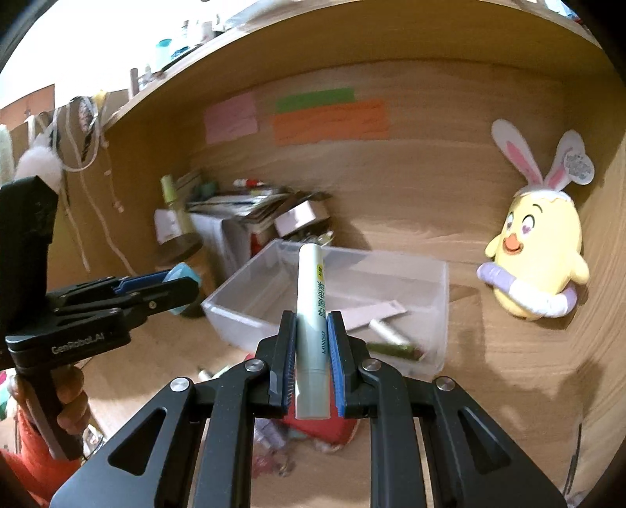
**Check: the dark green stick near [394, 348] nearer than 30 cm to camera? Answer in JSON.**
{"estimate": true}

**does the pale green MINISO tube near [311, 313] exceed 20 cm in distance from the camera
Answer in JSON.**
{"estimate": false}

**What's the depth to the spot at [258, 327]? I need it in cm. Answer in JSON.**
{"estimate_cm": 23.1}

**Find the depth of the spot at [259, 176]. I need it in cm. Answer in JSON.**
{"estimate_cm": 46.6}

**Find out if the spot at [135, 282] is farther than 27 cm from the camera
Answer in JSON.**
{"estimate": false}

